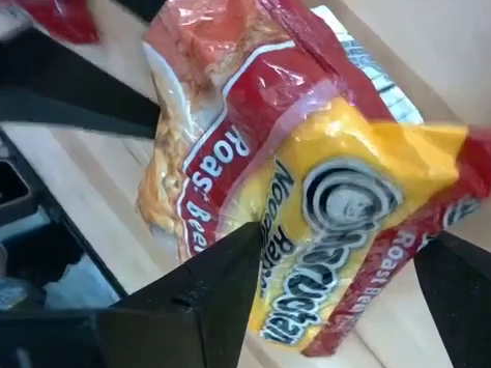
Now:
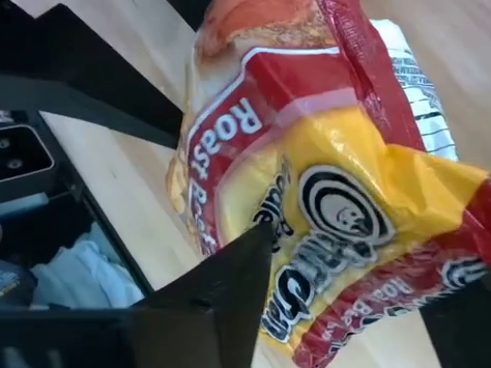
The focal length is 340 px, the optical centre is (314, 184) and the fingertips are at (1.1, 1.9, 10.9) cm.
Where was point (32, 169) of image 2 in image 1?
[11, 198]
